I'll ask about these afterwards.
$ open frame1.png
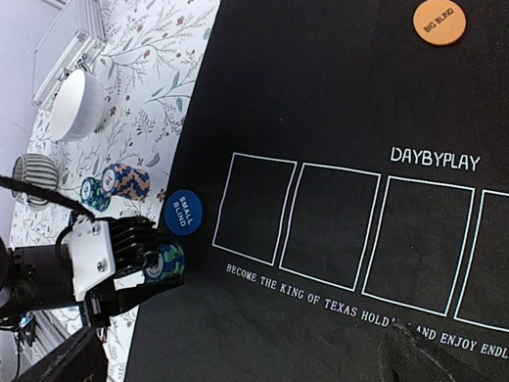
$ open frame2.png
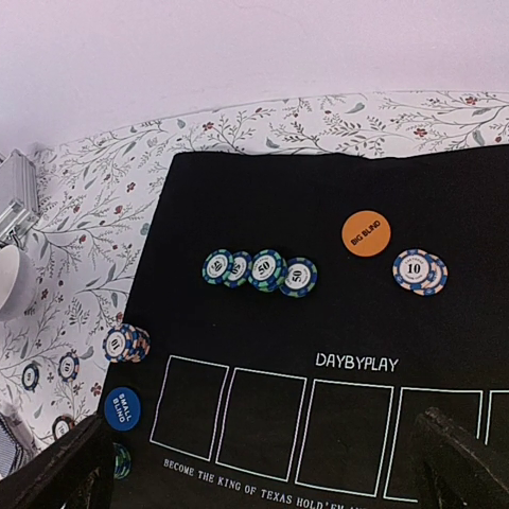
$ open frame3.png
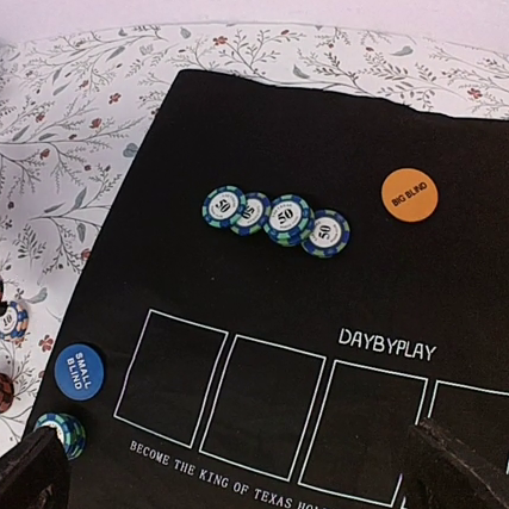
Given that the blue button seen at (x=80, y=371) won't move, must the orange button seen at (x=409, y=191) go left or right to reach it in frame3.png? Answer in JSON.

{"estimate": "left"}

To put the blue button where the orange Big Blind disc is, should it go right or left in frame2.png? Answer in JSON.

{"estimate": "right"}

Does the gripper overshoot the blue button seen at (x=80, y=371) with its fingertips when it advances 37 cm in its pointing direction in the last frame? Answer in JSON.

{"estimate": true}

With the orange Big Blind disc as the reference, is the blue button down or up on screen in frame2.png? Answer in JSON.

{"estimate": "down"}

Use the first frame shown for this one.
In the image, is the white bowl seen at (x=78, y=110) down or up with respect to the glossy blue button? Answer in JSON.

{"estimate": "up"}

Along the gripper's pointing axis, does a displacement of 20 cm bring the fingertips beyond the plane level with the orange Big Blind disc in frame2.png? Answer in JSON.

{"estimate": false}

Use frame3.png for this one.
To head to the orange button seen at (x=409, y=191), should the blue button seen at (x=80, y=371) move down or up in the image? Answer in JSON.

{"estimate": "up"}

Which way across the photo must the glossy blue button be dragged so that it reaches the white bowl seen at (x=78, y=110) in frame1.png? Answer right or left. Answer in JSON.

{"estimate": "left"}

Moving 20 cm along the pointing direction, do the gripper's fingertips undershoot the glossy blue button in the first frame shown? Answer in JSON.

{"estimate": true}

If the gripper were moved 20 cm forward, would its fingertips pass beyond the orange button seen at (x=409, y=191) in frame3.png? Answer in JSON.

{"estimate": false}

